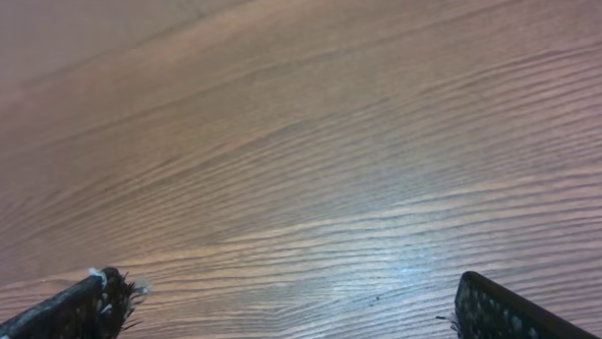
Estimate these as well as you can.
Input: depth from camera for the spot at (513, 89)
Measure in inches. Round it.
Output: 13 inches
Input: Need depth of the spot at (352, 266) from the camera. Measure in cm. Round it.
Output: 29 centimeters
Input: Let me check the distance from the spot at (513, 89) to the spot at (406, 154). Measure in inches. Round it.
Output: 5 inches
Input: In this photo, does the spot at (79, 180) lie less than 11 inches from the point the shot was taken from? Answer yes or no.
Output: No
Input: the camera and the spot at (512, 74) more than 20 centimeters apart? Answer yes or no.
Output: Yes
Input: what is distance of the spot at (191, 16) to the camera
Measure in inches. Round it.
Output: 21 inches
